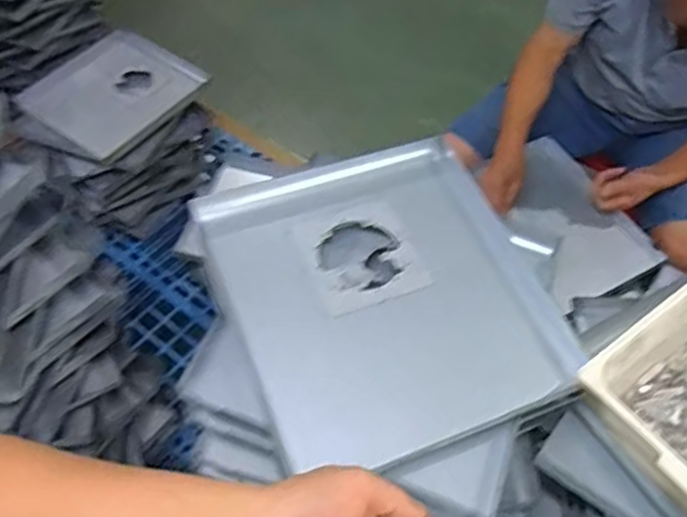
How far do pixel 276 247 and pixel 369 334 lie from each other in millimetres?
143

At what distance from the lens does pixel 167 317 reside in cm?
145.7

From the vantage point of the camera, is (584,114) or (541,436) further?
(584,114)

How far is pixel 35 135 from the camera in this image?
1407 millimetres

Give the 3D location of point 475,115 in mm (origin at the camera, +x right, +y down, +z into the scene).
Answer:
(256, -277, 1275)

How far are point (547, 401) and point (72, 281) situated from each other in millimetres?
618

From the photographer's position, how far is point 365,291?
716mm

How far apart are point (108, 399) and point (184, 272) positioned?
467 millimetres

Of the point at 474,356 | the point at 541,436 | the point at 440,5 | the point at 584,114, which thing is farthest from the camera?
the point at 440,5

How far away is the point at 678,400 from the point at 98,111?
1318 millimetres

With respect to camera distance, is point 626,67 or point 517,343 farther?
point 626,67

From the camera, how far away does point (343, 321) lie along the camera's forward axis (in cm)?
69.5

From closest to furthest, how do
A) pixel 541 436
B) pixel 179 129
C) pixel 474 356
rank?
1. pixel 474 356
2. pixel 541 436
3. pixel 179 129

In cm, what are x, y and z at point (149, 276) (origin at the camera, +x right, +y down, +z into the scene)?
(-45.0, 4.3, 151.9)

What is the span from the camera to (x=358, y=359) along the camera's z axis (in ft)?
2.211

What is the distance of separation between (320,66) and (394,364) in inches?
66.72

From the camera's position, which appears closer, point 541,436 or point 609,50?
point 541,436

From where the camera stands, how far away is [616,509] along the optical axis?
685mm

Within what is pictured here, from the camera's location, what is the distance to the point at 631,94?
1.144 meters

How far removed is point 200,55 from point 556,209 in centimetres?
144.2

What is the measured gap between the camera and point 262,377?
66.0 cm

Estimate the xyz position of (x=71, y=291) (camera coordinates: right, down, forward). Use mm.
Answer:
(-363, 45, 878)

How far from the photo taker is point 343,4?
2.171 metres
